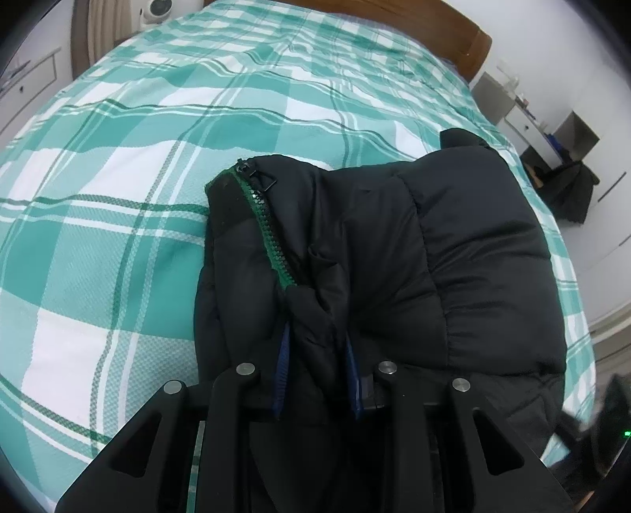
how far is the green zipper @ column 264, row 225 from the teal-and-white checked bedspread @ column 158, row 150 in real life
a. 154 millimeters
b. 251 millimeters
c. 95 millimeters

a

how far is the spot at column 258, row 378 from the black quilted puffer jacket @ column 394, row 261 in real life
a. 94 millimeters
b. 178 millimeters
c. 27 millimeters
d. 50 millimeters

a

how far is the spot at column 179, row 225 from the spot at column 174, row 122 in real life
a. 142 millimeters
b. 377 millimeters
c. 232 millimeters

a

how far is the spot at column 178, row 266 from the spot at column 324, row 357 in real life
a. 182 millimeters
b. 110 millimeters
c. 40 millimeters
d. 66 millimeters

b

